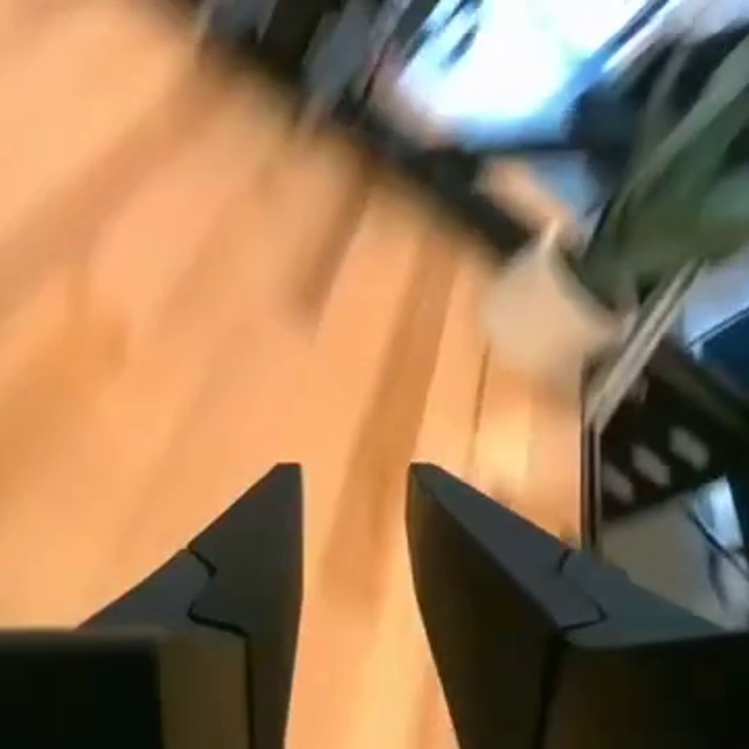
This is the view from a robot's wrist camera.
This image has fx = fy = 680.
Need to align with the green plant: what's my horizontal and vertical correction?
Right: 23.9 centimeters / up: 1.5 centimeters
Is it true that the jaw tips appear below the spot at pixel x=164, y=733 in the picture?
No
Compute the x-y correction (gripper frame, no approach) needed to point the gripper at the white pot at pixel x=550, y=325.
Right: 17.0 centimeters / down: 7.2 centimeters
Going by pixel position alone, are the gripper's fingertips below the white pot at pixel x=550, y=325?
Yes
